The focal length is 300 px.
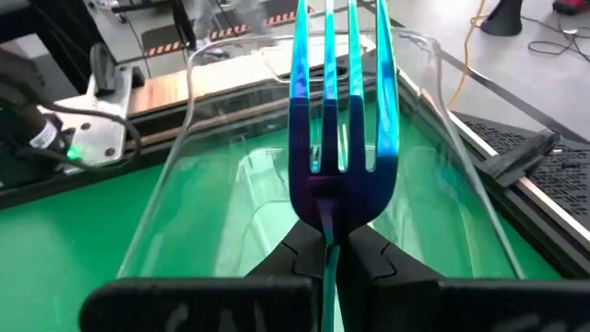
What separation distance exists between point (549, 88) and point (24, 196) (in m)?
2.189

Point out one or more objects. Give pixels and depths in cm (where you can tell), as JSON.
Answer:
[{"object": "iridescent blue-teal fork", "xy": [342, 195], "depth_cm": 7.6}, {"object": "clear tub", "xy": [184, 147]}]

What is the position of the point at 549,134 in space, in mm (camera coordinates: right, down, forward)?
(189, -25, 222)

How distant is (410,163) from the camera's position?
0.876 feet

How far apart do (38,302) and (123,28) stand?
9.731 feet

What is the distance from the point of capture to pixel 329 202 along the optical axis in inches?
3.01

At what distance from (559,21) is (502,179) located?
9.070ft

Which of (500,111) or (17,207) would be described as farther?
(500,111)

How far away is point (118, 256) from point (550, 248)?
310 millimetres

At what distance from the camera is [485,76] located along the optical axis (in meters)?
1.770

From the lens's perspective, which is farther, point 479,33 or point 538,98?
point 479,33

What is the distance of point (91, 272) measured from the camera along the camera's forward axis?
0.728 feet

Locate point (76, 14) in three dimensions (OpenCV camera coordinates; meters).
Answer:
(-0.404, -0.277, 0.534)

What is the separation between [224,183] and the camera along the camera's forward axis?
10.57 inches

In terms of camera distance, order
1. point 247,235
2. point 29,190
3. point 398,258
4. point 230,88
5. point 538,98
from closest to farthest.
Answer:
point 398,258 < point 247,235 < point 29,190 < point 230,88 < point 538,98

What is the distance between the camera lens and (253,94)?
331mm

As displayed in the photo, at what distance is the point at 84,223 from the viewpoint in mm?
252

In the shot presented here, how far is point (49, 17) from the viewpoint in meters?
0.508
